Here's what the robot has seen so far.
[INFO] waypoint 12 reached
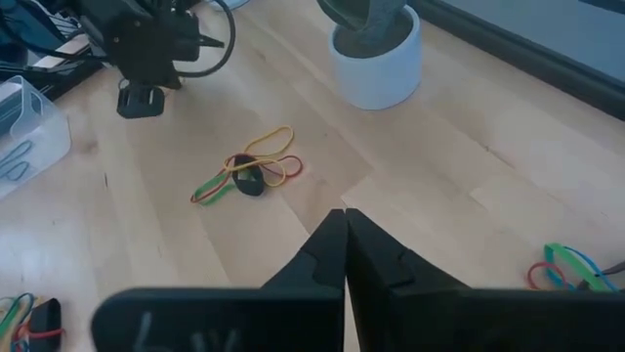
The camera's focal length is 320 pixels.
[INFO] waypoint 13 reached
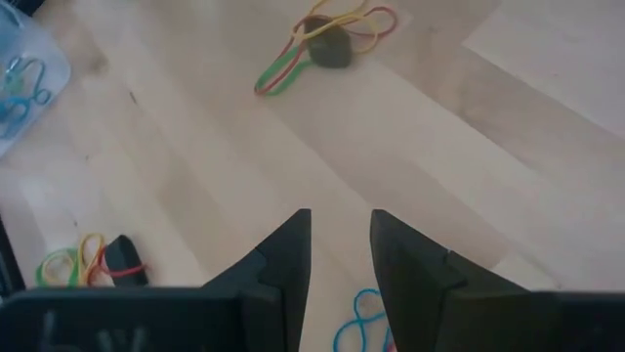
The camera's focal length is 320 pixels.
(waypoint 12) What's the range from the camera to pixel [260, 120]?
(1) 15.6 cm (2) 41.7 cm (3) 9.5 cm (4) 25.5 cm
2
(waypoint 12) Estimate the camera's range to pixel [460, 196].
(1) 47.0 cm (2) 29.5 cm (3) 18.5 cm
2
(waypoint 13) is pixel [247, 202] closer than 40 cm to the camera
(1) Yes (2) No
1
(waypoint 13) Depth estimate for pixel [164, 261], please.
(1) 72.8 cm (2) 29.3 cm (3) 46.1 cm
2
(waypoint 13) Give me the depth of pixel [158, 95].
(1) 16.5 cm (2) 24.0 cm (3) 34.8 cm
3
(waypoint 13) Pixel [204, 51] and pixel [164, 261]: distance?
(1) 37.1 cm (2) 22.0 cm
2
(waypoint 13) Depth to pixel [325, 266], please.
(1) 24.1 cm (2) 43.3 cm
1
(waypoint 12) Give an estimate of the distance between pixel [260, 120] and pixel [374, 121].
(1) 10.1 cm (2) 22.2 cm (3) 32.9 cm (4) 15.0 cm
4
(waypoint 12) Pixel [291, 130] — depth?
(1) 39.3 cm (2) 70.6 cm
1
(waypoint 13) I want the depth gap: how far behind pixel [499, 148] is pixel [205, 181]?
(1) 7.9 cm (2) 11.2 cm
1
